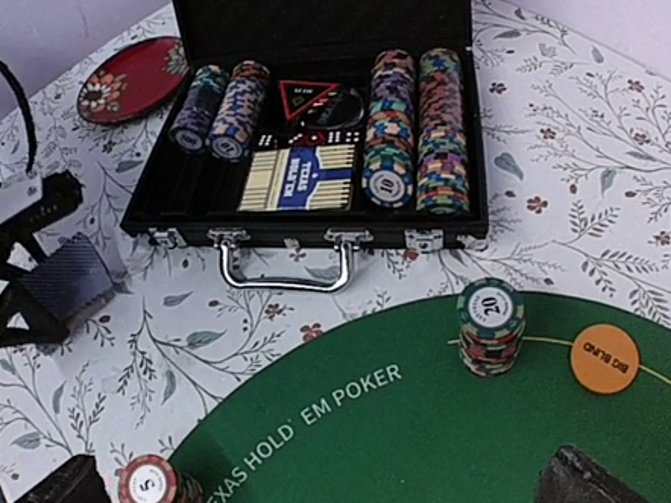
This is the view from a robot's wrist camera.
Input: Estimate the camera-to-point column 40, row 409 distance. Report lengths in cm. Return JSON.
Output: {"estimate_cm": 36.4}
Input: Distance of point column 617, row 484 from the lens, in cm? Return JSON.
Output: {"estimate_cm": 7.5}
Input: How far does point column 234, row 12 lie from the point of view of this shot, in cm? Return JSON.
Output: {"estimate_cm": 47.6}
